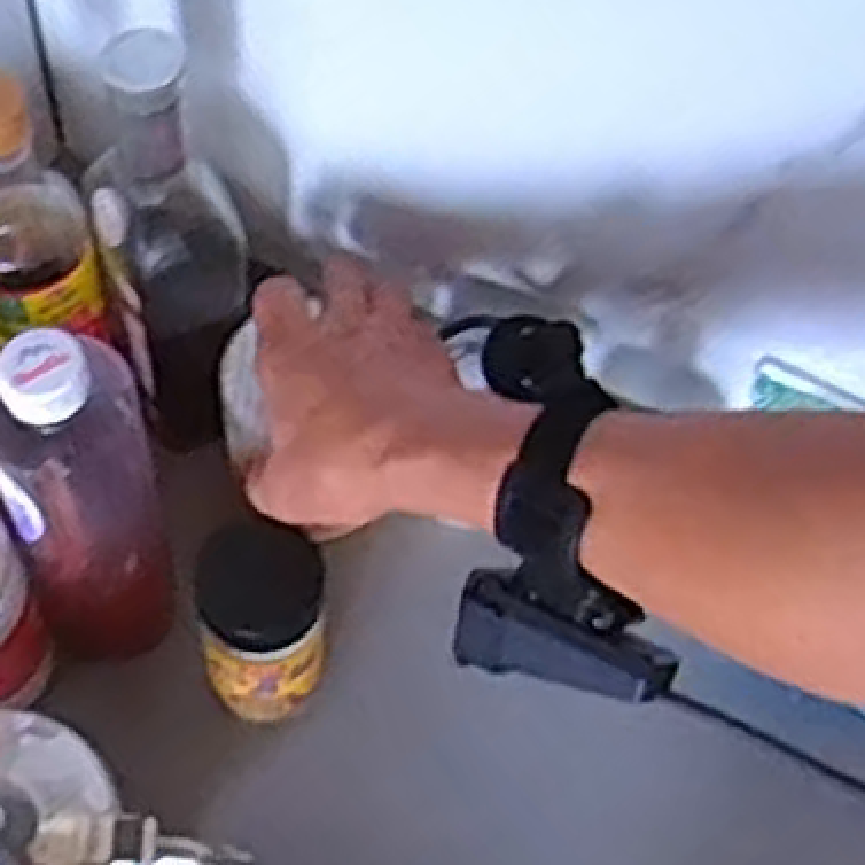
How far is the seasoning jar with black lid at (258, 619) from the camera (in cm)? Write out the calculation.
Endpoints: (256, 516), (256, 723)
Real size ≈ 9.2 cm
Apparent size = 723 - 516 = 207 px
Focal length ≈ 1410 px
Depth = focal length · real size / apparent size = 1410 · 9.2 / 207 = 62.7 cm
